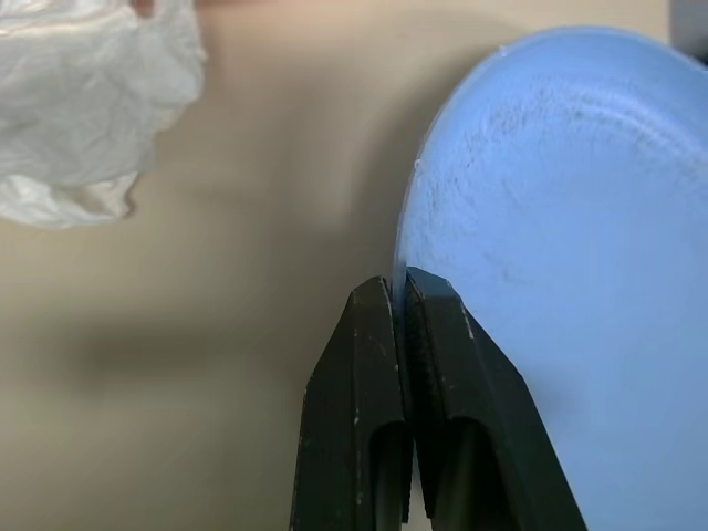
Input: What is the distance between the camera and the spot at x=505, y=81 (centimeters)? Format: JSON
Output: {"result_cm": 13.1}
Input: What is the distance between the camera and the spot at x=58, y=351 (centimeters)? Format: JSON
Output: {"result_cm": 9.9}
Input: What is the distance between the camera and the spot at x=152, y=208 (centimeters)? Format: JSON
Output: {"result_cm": 11.3}
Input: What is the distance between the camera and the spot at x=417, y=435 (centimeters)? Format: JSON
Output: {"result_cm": 7.0}
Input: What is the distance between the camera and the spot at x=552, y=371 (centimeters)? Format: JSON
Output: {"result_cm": 12.0}
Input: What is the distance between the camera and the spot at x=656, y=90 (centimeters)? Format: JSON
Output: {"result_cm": 15.8}
